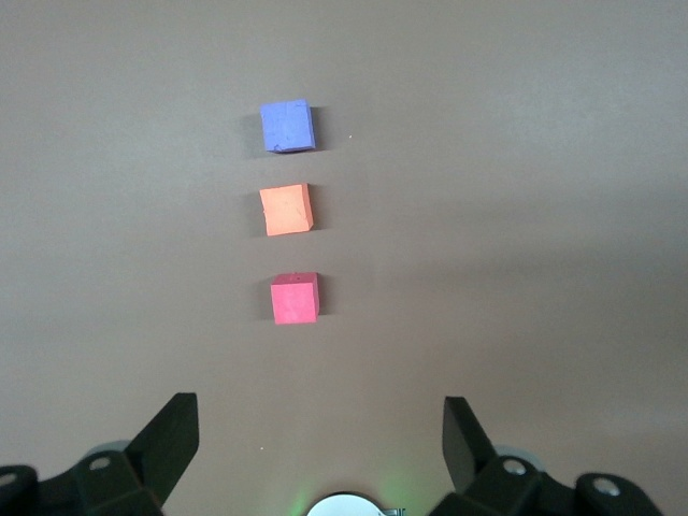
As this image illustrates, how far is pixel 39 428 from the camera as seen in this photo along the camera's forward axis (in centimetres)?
70.7

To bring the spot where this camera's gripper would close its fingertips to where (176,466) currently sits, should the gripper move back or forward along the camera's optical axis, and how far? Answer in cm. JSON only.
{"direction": "back", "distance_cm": 2.9}

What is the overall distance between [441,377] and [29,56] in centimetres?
77.1

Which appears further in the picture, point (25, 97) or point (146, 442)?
point (25, 97)

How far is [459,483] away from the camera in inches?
5.08

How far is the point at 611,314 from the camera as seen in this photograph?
2.127 feet

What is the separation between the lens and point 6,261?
645 millimetres

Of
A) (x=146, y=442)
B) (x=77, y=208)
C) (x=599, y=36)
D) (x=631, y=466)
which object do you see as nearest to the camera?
(x=146, y=442)

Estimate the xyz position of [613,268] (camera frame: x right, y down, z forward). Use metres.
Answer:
(0.407, 0.009, 0.633)

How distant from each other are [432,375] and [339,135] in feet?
1.32

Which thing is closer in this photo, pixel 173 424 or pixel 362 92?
pixel 173 424

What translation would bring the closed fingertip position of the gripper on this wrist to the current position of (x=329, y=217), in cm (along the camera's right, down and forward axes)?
(-1.6, -12.9, 46.0)

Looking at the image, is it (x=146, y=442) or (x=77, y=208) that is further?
(x=77, y=208)

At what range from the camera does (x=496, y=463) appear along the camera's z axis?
111 mm

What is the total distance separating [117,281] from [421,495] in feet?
2.05

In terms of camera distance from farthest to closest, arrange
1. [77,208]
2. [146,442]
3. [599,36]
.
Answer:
[77,208] > [599,36] > [146,442]

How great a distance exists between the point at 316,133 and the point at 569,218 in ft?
1.29

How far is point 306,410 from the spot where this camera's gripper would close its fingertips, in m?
0.56

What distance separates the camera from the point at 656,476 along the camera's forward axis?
2.327 ft

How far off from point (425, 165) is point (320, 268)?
0.715 ft

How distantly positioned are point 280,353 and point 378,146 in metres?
0.36

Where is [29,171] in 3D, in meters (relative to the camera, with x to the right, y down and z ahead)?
(-0.473, -0.136, 0.615)

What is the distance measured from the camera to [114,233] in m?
0.63

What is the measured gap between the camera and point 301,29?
569 mm

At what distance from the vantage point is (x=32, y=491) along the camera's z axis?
101 mm

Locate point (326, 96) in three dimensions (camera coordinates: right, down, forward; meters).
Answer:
(-0.030, -0.235, 0.587)

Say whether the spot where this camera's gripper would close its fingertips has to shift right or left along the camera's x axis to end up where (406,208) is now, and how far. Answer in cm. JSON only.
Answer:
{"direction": "right", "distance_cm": 9.9}
